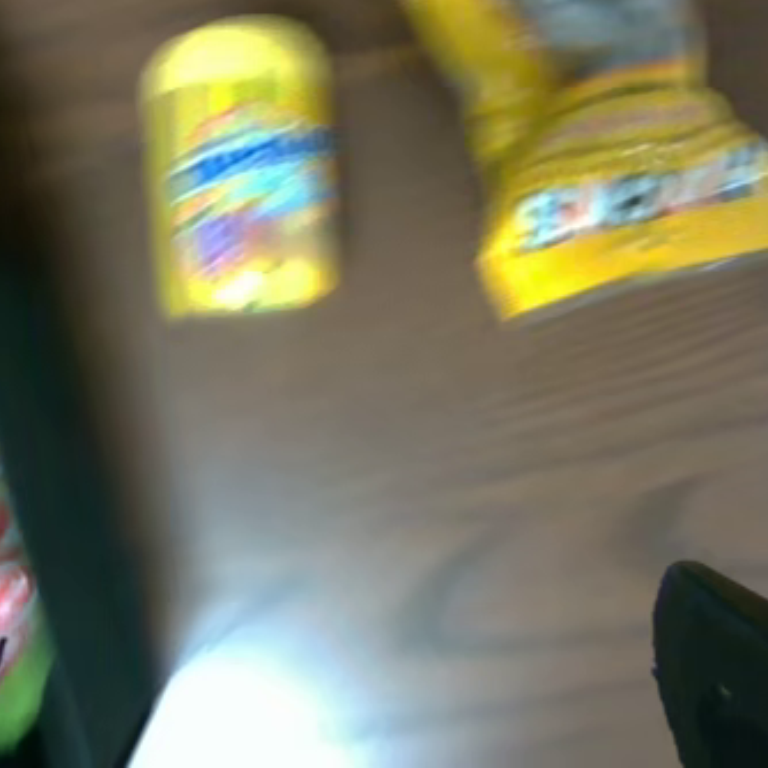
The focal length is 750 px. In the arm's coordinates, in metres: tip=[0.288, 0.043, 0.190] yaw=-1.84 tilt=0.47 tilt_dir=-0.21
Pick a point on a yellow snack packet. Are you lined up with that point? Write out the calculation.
Yellow snack packet: pixel (237, 113)
Spot straight below the gripper: (327, 461)
Gap right in the image: about -0.029 m
Gap up in the image: about 0.116 m
Image right, in the arm's axes = (cos(yaw), sin(yaw)) = (cos(-1.84), sin(-1.84)) = (-0.266, -0.964)
Image up, in the arm's axes = (-sin(yaw), cos(yaw)) = (0.964, -0.266)
Move = gap right * image right + gap up * image up = -0.029 * (-0.266, -0.964) + 0.116 * (0.964, -0.266) = (0.120, -0.003) m
New position = tip + move = (0.288, 0.043) + (0.120, -0.003) = (0.408, 0.040) m
Distance to move = sqrt(0.120^2 + (-0.003)^2) = 0.120 m
Lined up (within 0.02 m)? 0.120 >= 0.02, so no
